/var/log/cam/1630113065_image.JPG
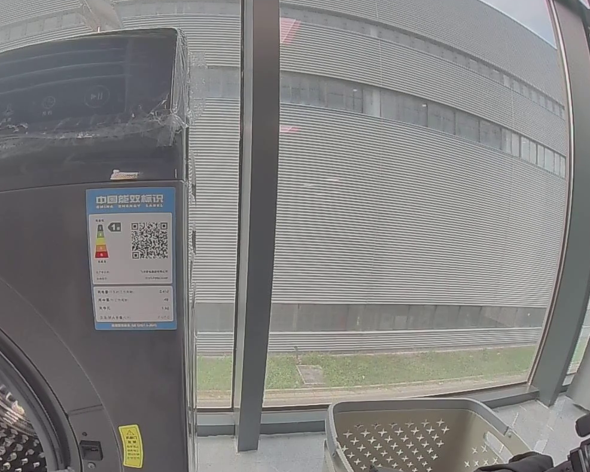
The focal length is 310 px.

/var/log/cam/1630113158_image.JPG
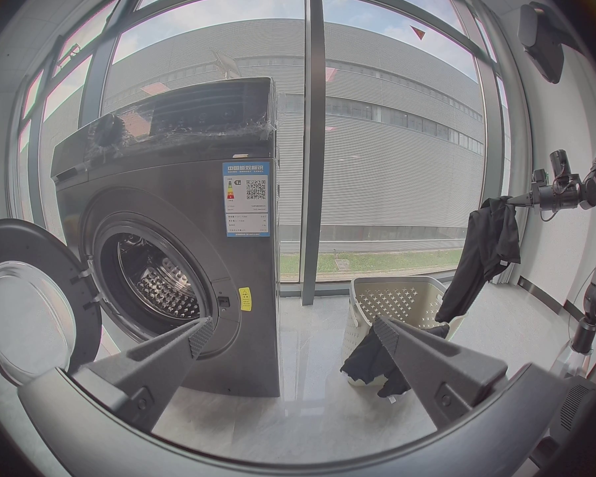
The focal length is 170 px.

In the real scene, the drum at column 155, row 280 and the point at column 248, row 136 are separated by 61.9 cm, point to point.
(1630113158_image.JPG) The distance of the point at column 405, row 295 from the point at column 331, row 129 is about 84.1 cm.
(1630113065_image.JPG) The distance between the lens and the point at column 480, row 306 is 117.0 cm.
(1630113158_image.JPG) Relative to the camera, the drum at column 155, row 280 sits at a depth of 50.2 cm.
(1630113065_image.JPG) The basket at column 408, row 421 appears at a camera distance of 58.7 cm.
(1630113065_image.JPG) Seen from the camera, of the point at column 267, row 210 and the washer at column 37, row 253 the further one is the point at column 267, row 210.
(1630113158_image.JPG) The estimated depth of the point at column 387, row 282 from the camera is 61.2 cm.
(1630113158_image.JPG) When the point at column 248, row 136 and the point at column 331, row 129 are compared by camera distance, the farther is the point at column 331, row 129.
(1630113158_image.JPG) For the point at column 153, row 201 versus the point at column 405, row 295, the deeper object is the point at column 405, row 295.
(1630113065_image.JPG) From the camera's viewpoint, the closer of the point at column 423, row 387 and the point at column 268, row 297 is the point at column 268, row 297.
